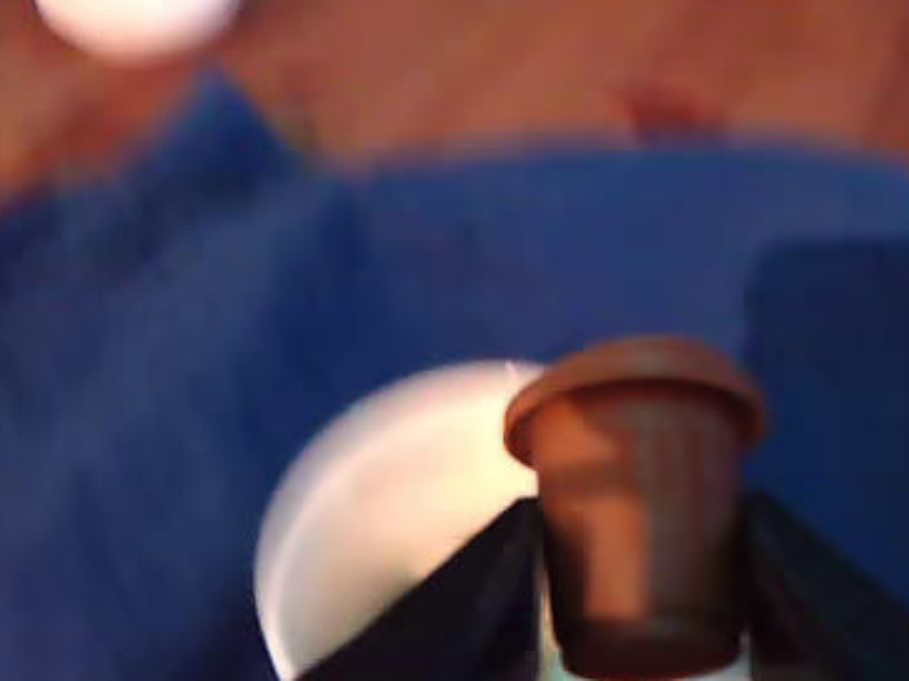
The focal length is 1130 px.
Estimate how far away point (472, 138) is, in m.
0.416
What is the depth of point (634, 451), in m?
0.113
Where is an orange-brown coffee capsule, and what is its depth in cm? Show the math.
Location: (637, 496)
Opposite edges: (612, 342), (700, 674)
Span in pixels = √((700 - 612)² + (674 - 342)²) = 343 px
Physical span ≈ 3.4 cm
Distance from the camera = focal length · physical span / span in pixels = 1130 · 3.4 / 343 = 11.2 cm
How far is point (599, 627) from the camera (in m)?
0.109
